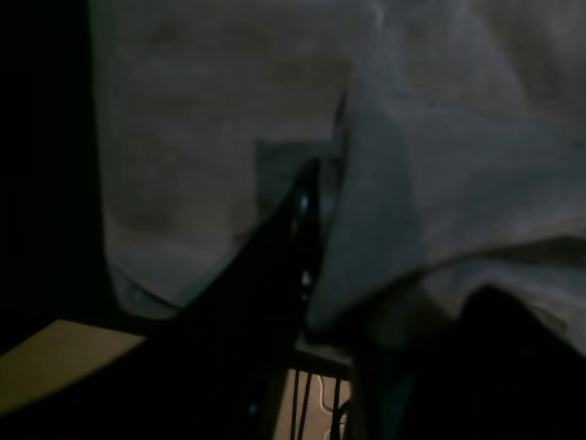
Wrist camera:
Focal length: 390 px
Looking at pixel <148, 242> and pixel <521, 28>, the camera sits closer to pixel <521, 28>.
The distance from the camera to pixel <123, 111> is 16.3 cm.
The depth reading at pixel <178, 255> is 18.0 cm.
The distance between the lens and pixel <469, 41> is 11.7 cm.
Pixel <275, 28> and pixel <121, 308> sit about 15.4 cm from each other.
